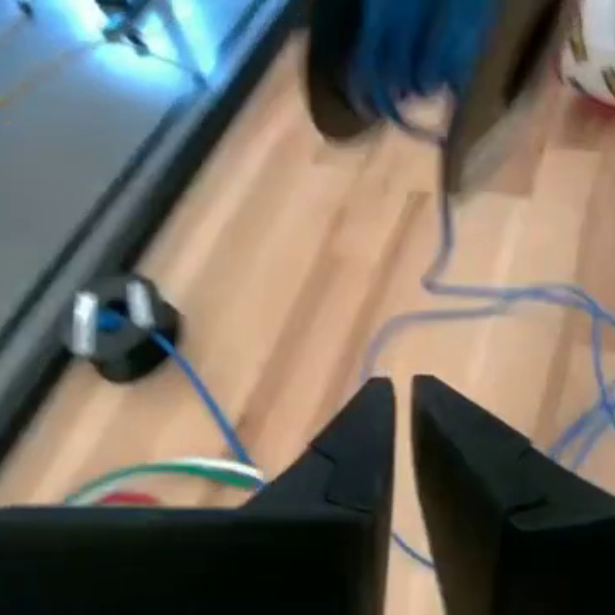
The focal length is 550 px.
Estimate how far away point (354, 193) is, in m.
0.418
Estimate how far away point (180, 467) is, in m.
0.320
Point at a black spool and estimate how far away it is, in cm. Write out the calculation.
Position in the image: (123, 352)
Edges: (88, 359), (157, 290)
Size in pixels = sqrt((157 - 88)^2 + (359 - 290)^2) = 98 px
True size ≈ 6.0 cm
Distance from the camera = focal length * true size / size in pixels = 550 * 6.0 / 98 = 33.7 cm
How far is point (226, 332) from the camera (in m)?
0.373
